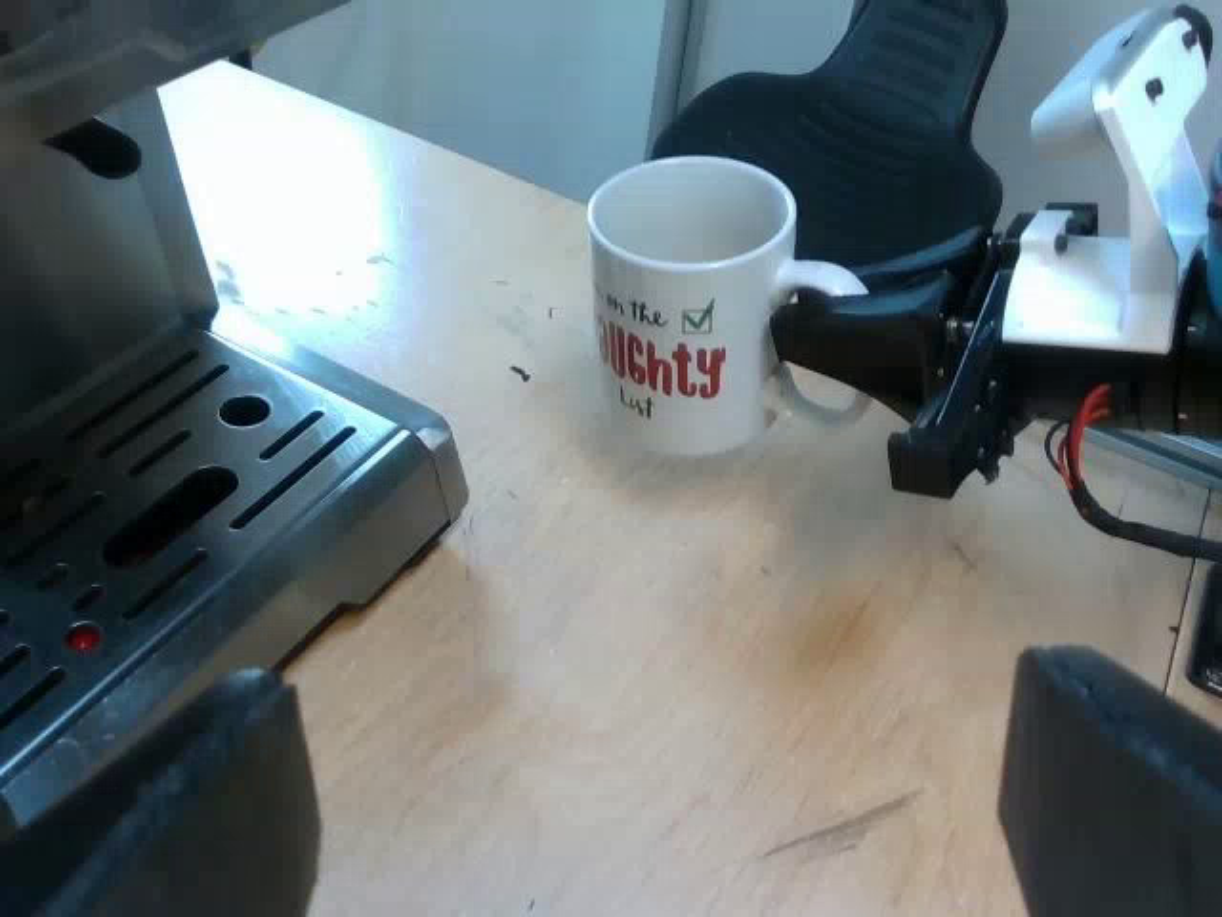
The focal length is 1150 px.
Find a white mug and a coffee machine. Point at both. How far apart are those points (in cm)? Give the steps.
White mug: pixel (688, 308), depth ≈ 42.4 cm
Coffee machine: pixel (86, 268), depth ≈ 42.4 cm
Offset in the image plane ≈ 21.9 cm
Depth offset = 42.4 - 42.4 = 0.0 cm
Total distance = √(offset in the image plane² + depth offset²) = √(21.9² + 0.0²) = 21.9 cm
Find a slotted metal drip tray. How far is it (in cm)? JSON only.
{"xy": [174, 516], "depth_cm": 41.2}
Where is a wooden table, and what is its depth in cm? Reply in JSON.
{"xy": [631, 612], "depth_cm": 47.6}
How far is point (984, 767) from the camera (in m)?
0.443
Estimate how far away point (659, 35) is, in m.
1.324
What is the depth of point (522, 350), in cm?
59.3
